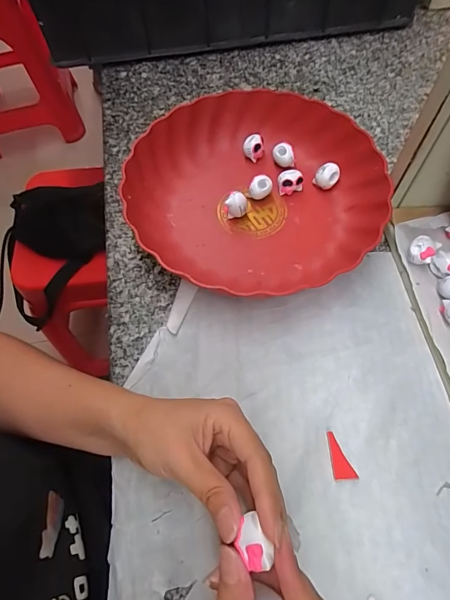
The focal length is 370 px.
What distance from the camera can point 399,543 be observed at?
0.25m

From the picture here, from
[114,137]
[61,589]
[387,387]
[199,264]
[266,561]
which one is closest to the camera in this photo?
[266,561]

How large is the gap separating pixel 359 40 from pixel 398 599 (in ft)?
2.09

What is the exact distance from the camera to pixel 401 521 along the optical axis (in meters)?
0.26

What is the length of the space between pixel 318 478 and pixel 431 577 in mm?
88

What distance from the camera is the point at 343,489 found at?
270mm

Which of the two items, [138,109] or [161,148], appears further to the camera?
[138,109]

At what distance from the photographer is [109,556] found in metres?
0.26

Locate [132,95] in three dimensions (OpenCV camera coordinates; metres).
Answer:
(-0.120, -0.267, 0.489)

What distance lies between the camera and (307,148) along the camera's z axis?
16.21 inches

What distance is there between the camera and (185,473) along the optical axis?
0.21 metres

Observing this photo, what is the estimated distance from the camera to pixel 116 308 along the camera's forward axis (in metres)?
0.34

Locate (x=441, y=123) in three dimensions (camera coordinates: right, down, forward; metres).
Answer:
(0.159, -0.129, 0.275)

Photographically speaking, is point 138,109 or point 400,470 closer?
point 400,470

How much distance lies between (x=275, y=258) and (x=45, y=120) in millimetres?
1604

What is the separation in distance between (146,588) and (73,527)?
2.99 inches

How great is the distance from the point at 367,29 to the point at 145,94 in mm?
334

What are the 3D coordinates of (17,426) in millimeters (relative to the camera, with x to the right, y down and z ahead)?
(-157, 96, 284)

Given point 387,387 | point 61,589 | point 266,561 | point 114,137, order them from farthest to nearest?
point 114,137
point 387,387
point 61,589
point 266,561

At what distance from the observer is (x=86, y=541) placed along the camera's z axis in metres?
0.29

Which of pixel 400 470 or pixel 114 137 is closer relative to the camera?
pixel 400 470

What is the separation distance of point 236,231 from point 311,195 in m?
0.09

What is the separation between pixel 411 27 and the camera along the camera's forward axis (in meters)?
0.54
